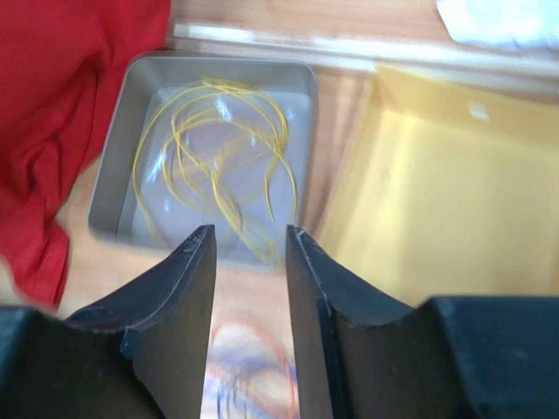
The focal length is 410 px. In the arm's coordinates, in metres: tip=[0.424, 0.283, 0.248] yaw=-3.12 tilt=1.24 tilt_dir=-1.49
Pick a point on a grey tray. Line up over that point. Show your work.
Grey tray: pixel (158, 73)
Spot straight below the gripper: (300, 296)
Offset right in the image ~ -0.131 m
Offset up in the image ~ 0.222 m
Image right, in the arm's axes = (cos(yaw), sin(yaw)) = (cos(-3.12), sin(-3.12)) = (-1.000, -0.022)
Image up, in the arm's axes = (-sin(yaw), cos(yaw)) = (0.022, -1.000)
Move = offset right * image right + offset up * image up = -0.131 * (-1.000, -0.022) + 0.222 * (0.022, -1.000) = (0.136, -0.219) m
Target = tip + move = (0.424, 0.283) + (0.136, -0.219) = (0.560, 0.064) m
Length of the move = sqrt(0.136**2 + (-0.219)**2) = 0.258 m
Lined up to begin with (within 0.02 m)? 0.258 >= 0.02, so no
